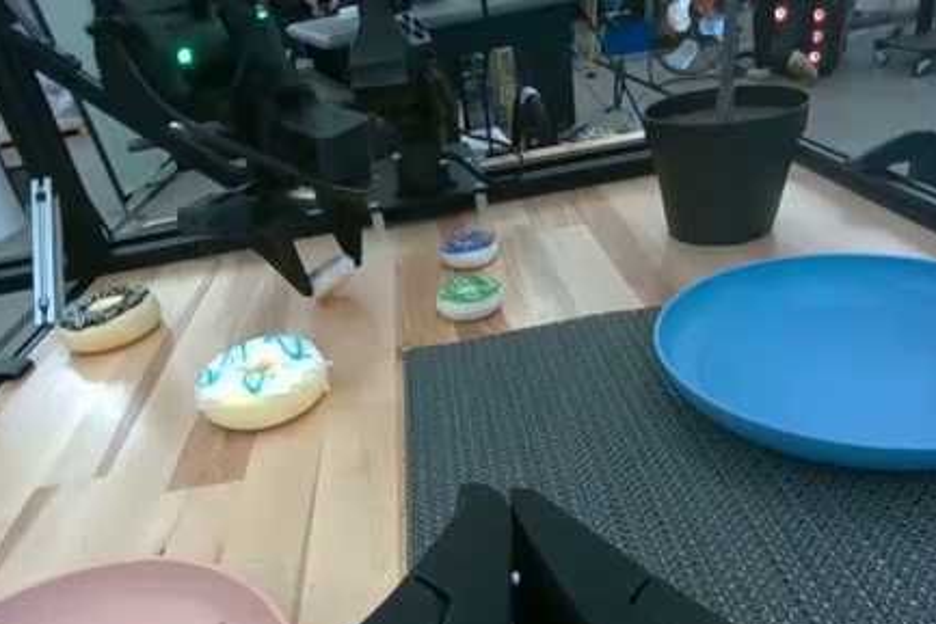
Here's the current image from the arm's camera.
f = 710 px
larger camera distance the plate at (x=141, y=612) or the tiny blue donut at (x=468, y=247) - the tiny blue donut
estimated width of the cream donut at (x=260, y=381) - 7.9 centimetres
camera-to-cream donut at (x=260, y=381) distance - 42.7 centimetres
